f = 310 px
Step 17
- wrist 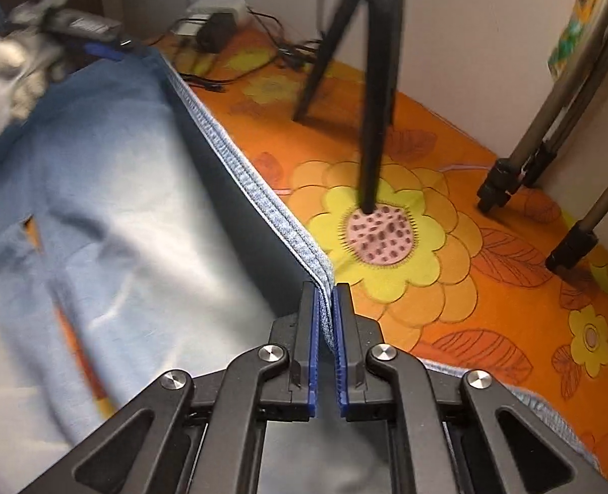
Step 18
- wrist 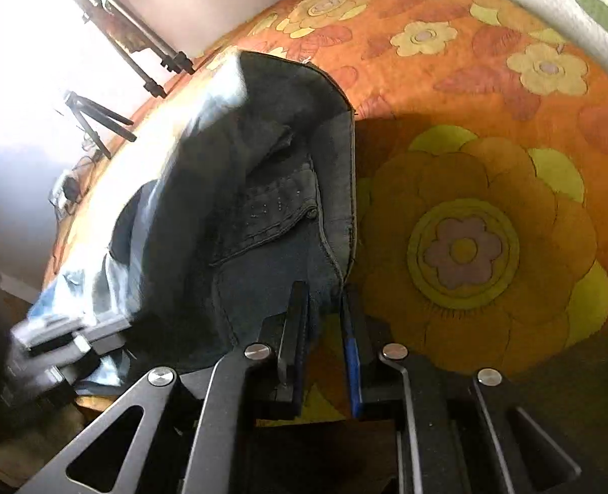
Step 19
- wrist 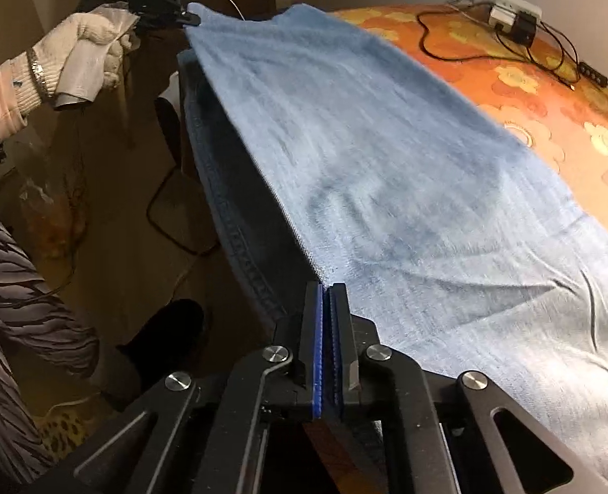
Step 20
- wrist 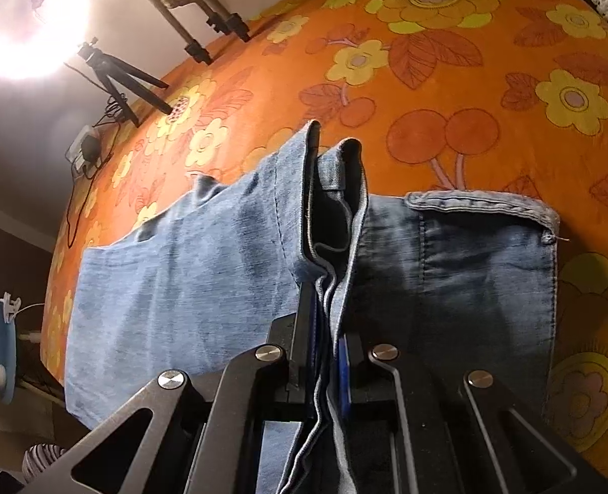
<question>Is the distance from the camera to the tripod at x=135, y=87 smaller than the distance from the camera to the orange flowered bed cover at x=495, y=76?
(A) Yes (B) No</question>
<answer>B</answer>
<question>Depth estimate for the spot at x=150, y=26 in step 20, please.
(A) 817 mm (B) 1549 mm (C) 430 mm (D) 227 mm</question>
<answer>C</answer>
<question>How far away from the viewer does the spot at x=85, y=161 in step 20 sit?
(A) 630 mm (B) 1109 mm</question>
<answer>A</answer>
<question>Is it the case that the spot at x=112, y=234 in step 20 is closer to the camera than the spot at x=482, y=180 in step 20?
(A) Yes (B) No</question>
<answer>B</answer>
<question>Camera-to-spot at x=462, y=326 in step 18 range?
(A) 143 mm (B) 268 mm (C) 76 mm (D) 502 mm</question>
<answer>A</answer>
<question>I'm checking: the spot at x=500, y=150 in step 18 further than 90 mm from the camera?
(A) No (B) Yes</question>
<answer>B</answer>
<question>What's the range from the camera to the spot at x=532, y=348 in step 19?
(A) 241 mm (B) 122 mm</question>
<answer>B</answer>
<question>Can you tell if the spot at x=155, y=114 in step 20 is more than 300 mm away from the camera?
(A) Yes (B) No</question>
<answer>A</answer>
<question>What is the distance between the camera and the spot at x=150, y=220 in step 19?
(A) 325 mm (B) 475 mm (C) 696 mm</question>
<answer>C</answer>
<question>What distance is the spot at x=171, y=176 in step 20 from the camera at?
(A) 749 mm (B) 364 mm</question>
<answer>B</answer>
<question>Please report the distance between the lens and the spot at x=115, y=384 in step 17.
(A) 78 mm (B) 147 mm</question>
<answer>B</answer>
